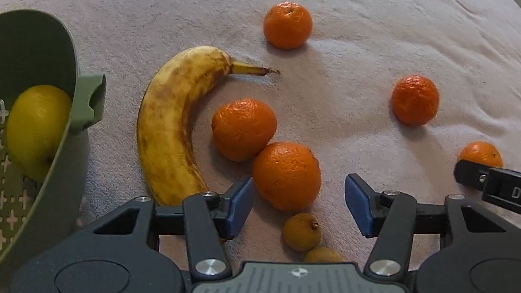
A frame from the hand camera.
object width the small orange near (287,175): 4.3 centimetres
